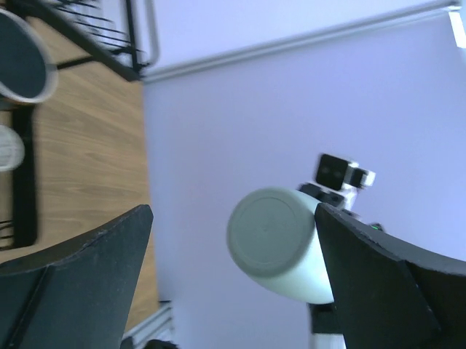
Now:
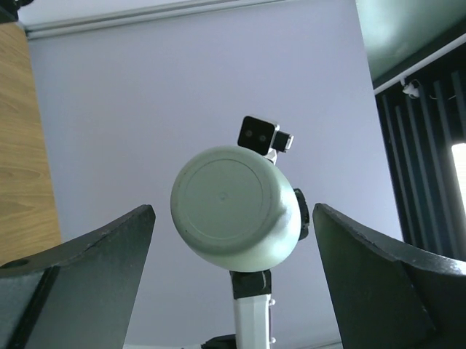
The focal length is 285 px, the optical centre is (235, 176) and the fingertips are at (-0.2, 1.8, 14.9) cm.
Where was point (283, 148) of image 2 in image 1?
[359, 184]
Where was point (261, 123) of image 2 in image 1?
[336, 160]
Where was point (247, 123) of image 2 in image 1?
[324, 160]
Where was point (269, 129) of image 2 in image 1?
[344, 166]
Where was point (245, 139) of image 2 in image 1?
[322, 176]
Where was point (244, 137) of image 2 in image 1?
[321, 174]
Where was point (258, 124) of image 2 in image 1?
[334, 161]
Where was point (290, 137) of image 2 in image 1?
[367, 173]
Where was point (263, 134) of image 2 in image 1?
[338, 171]
